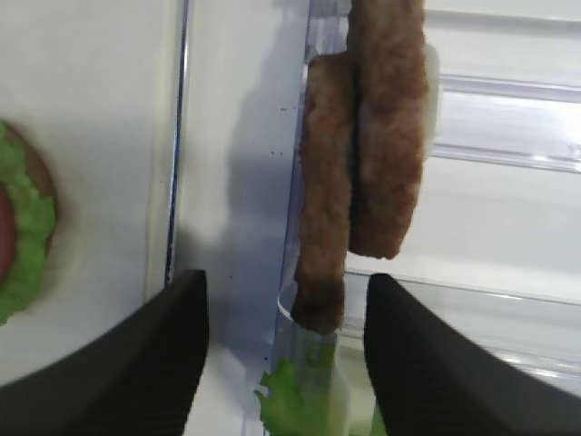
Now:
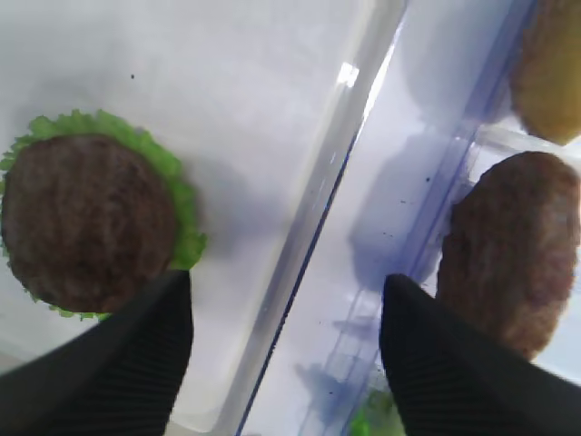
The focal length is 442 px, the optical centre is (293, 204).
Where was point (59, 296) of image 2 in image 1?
out of view
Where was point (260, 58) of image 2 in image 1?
out of view
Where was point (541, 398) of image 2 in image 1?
on the gripper
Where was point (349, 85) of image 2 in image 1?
out of view
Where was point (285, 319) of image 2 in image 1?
hidden
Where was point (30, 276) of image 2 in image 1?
out of view
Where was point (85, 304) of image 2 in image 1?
out of view
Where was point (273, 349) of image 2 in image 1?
hidden
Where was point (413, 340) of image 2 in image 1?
on the gripper
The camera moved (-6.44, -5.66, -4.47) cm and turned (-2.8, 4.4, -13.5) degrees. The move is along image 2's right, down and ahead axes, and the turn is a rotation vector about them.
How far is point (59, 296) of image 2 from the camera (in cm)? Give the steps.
Match in image 1: out of view, so can't triangulate
Depth by eye ≈ 22.7 cm
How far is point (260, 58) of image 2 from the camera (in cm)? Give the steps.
Match in image 1: out of view, so can't triangulate
Depth by eye ≈ 23.5 cm
